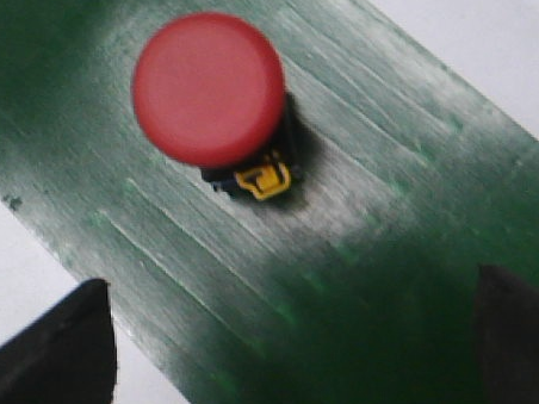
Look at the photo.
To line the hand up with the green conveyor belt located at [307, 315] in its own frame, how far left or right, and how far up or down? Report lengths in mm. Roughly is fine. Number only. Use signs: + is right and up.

[3, -49]

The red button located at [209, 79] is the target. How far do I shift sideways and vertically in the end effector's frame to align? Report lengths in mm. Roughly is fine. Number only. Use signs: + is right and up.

[-22, 39]

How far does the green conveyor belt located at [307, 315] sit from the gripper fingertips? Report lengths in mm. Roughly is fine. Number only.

86

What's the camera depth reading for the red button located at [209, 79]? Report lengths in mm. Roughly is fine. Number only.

141

